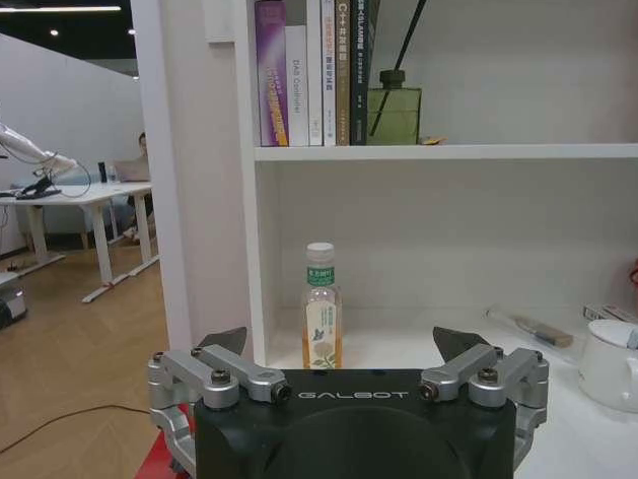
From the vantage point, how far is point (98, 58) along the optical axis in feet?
18.689

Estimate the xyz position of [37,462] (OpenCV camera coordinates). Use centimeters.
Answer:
(-101.7, 80.4, 142.7)

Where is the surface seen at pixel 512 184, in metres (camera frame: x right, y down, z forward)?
(0.386, -0.110, 0.793)

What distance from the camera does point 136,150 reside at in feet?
18.225

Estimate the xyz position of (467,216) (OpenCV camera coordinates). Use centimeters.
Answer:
(30.1, -4.7, 81.2)

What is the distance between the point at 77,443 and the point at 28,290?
2.036 metres

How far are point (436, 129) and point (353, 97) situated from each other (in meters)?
0.259

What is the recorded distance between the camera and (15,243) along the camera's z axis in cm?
390.2

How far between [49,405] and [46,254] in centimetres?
239.3

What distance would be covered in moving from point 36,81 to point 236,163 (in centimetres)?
440.7

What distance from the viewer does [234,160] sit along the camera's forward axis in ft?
2.654

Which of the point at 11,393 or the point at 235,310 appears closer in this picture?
the point at 235,310

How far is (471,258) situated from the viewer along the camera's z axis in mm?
834

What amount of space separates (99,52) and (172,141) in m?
6.133

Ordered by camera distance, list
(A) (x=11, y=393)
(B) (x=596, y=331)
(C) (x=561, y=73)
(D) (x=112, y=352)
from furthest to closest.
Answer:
(D) (x=112, y=352)
(A) (x=11, y=393)
(C) (x=561, y=73)
(B) (x=596, y=331)

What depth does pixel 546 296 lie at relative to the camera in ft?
2.788

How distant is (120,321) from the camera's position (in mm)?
2509

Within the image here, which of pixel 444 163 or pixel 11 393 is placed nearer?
pixel 444 163

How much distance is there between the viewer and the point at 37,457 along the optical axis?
1.448m

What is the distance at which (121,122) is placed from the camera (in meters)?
5.270

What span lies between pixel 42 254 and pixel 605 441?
4.222 meters

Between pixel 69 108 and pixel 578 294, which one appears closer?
pixel 578 294

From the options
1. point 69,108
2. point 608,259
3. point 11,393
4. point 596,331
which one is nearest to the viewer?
point 596,331
